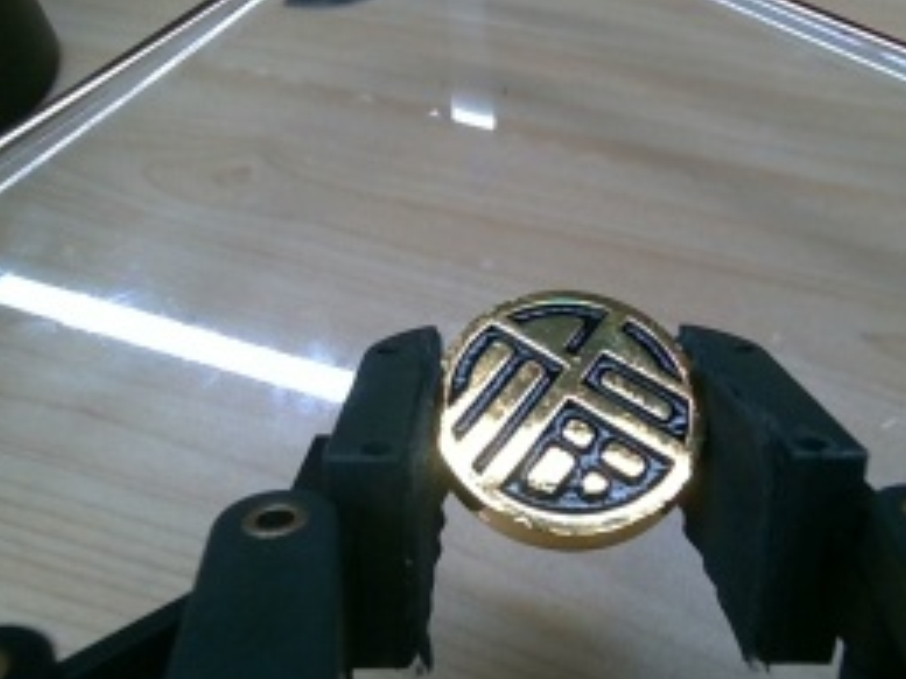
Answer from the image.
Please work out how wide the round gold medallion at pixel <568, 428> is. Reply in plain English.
About 2.9 centimetres across.
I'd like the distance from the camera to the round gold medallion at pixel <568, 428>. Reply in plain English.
It's roughly 8.5 centimetres from the lens.
